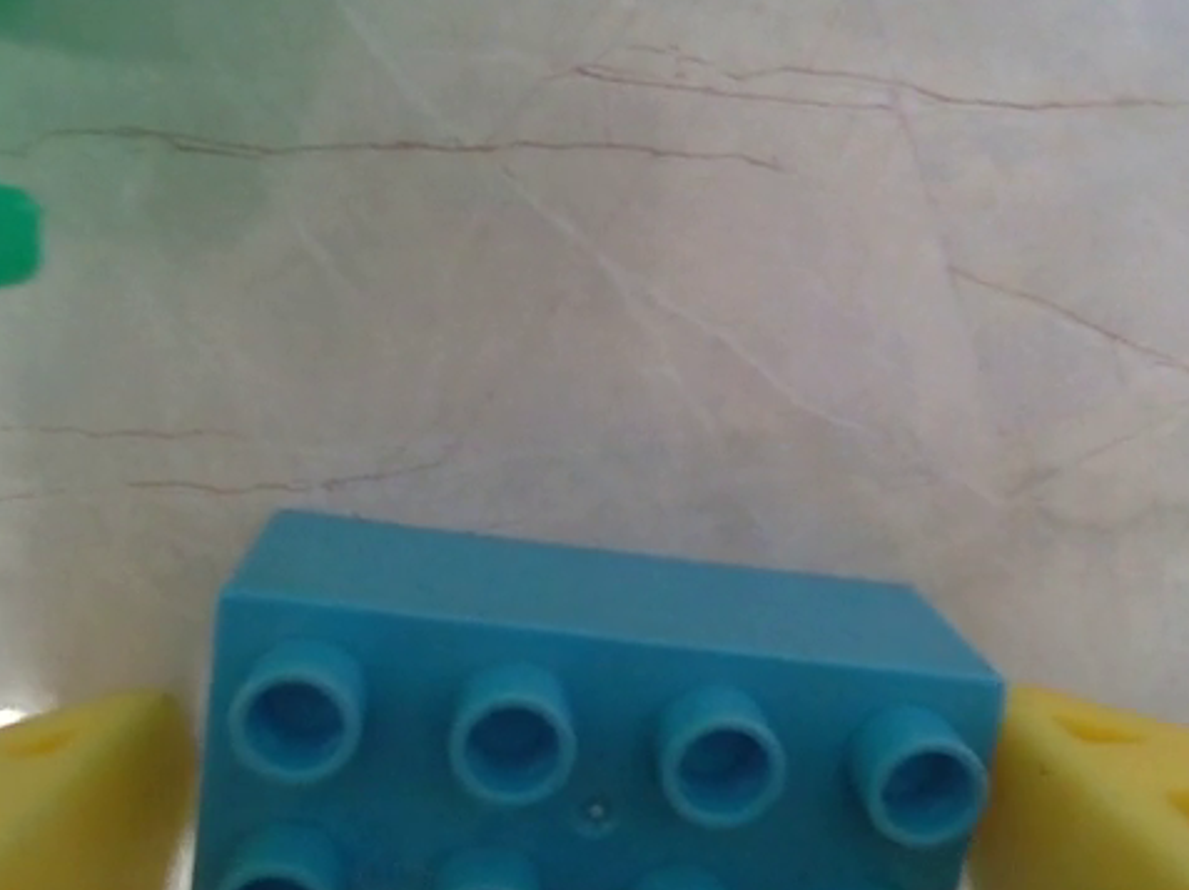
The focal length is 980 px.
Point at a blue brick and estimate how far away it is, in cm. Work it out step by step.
Location: (489, 749)
Opposite edges: (209, 731), (978, 805)
Span in pixels = √((978 - 209)² + (805 - 731)²) = 773 px
True span ≈ 5.9 cm
Distance from the camera = focal length × true span / span in pixels = 980 × 5.9 / 773 = 7.5 cm
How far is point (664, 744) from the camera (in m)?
0.07
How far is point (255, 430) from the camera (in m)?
0.09
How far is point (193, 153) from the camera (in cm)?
8.6
